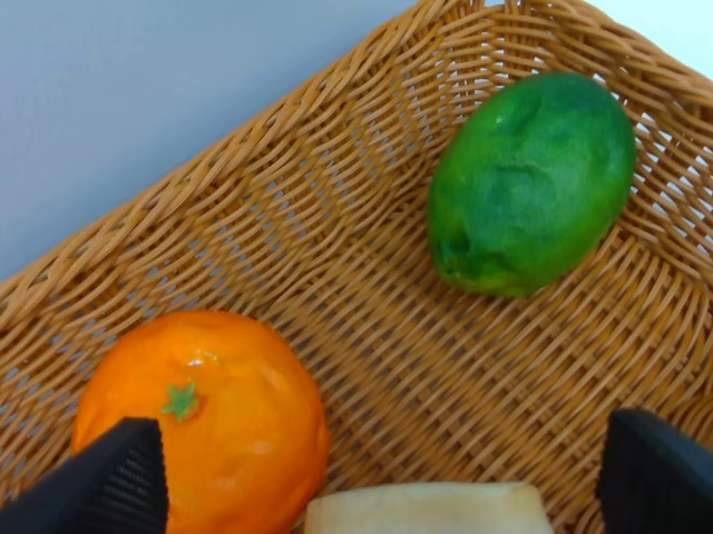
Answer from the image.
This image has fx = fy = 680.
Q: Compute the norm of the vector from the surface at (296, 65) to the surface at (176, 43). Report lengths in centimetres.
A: 6.1 cm
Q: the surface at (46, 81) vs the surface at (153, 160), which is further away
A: The surface at (153, 160)
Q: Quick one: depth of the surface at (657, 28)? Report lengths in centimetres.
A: 33.0 cm
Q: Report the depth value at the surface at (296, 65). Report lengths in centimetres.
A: 30.4 cm
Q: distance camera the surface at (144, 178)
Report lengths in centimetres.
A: 29.1 cm
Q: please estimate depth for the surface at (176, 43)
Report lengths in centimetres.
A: 26.0 cm
